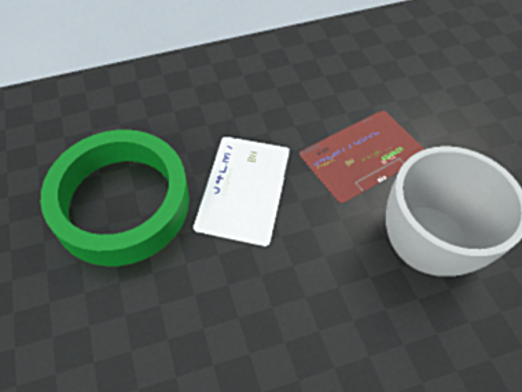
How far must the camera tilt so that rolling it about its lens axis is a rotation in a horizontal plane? 32 degrees.
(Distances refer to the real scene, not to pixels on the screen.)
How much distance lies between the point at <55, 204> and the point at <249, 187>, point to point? 5.3 inches.
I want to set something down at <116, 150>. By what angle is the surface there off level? 90 degrees.
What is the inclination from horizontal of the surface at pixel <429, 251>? 89 degrees.
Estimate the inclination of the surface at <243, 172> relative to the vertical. 90 degrees.
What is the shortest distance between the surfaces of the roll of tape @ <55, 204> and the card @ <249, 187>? 0.3 inches.
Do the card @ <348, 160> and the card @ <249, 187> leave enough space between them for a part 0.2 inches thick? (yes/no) Yes.
